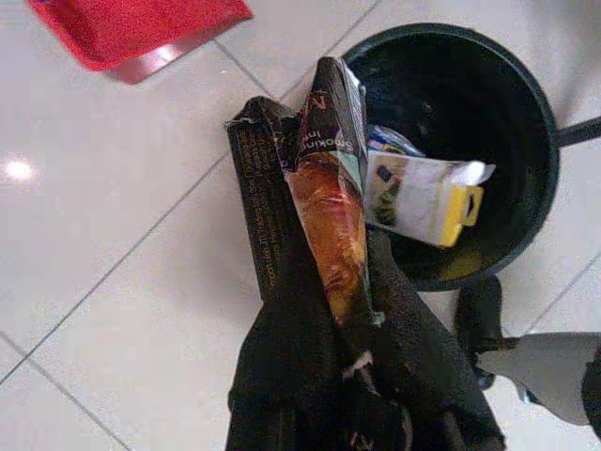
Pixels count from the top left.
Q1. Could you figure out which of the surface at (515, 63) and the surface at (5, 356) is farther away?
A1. surface at (5, 356)

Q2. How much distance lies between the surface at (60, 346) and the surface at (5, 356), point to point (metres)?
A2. 0.084

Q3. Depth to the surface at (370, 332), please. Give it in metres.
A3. 0.061

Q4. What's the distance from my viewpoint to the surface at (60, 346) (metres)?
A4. 0.599

